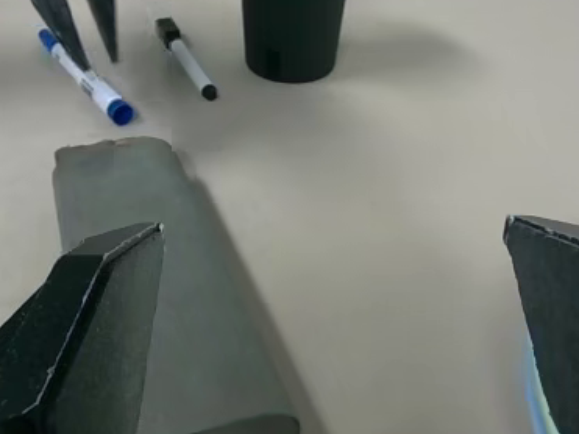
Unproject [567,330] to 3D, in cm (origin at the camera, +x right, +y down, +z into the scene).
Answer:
(3.8, 1.5, 8.5)

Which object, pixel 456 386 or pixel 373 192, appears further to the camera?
pixel 373 192

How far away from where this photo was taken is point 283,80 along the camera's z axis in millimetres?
360

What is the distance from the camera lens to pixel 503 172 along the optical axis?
0.308 metres

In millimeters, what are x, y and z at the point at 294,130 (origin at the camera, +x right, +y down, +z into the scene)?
(2, -47, 326)

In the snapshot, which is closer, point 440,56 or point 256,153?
point 256,153

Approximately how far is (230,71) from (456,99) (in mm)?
138

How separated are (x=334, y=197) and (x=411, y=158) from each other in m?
0.054

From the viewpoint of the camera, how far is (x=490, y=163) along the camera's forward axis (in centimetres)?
31.4

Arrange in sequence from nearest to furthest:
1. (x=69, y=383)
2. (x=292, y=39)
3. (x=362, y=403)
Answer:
(x=69, y=383) → (x=362, y=403) → (x=292, y=39)

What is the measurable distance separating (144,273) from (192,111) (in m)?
0.253

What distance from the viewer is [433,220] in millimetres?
277

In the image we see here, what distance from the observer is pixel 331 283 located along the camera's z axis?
0.803ft

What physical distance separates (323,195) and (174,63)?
15.3 cm

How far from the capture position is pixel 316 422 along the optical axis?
0.654 ft

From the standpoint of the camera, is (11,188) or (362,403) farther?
(11,188)

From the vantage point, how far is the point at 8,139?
0.308m

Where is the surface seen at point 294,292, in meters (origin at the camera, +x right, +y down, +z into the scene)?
(0.001, 0.029, 0.240)

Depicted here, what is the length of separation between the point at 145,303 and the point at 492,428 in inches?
5.83

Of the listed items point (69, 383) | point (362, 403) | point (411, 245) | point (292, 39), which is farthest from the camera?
point (292, 39)

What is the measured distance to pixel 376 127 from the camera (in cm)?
33.4

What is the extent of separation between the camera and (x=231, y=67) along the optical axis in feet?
1.231

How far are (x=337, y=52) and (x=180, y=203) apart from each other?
7.87 inches
